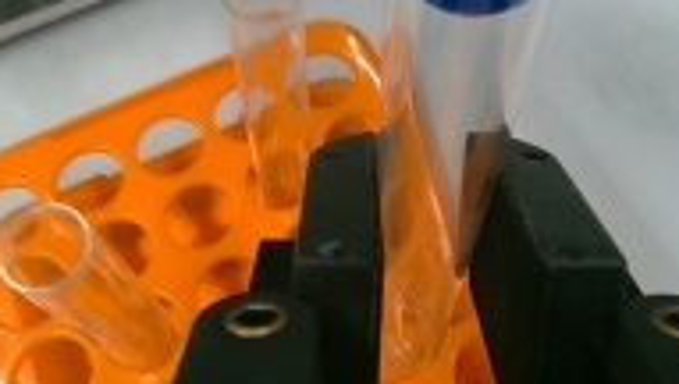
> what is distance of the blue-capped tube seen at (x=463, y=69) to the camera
About 6.4 cm.
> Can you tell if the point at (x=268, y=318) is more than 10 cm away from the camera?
No.
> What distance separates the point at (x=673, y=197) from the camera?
About 24.6 cm.
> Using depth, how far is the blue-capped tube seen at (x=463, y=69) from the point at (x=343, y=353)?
About 3.1 cm.
